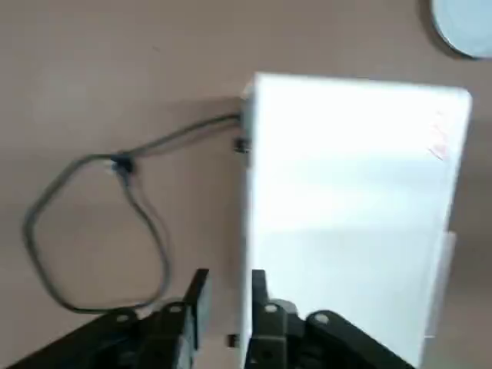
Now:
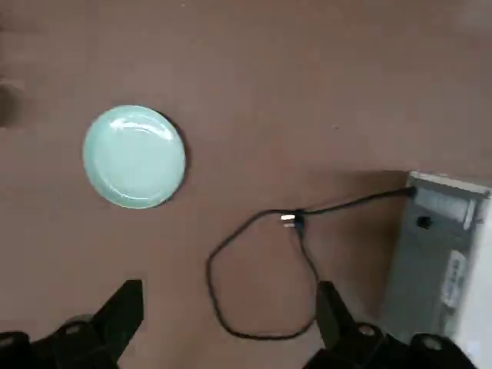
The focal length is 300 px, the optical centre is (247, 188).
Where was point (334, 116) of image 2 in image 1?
[147, 32]
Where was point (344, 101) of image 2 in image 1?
[154, 11]
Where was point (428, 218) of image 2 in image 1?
[243, 141]
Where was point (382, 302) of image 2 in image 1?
[241, 253]
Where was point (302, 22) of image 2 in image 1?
out of view
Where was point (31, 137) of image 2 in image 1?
out of view
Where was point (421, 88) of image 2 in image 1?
out of view
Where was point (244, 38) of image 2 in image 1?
out of view
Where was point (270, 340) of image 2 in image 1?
hidden
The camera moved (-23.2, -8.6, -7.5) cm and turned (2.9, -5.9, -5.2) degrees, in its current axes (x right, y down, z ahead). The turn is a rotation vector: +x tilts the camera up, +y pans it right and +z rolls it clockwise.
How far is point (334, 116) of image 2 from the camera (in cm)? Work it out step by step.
In image 1: (147, 32)
Lens distortion: small
Without the rotation = (147, 32) rotated by (-2.9, 5.9, 5.2) degrees = (195, 48)
Shift in x = 195 − 334 = -139 px
Pixels from centre = 195 − 247 = -52 px
Depth = (focal length × move right − pixels from centre × move ahead) / shift = (300 × (-23.2) − (-52) × (-7.5)) / (-139) = (-6960 − 390) / (-139) = -7350 / (-139) = 52.9 cm
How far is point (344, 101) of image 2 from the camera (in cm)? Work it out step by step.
In image 1: (154, 11)
Lens distortion: small
Without the rotation = (154, 11) rotated by (-2.9, 5.9, 5.2) degrees = (204, 29)
Shift in x = 204 − 344 = -140 px
Pixels from centre = 204 − 247 = -43 px
Depth = (focal length × move right − pixels from centre × move ahead) / shift = (300 × (-23.2) − (-43) × (-7.5)) / (-140) = (-6960 − 322.5) / (-140) = -7282.5 / (-140) = 52.0 cm
